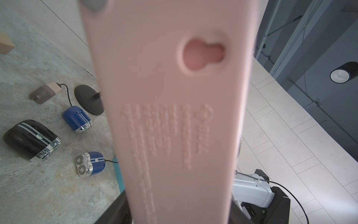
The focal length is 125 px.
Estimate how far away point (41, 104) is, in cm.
27.5
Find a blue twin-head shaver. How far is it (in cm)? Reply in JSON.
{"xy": [91, 163], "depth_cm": 30.5}
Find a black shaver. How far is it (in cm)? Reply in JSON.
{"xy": [31, 139], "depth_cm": 22.1}
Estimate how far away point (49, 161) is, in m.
0.242
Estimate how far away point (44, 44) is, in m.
0.364
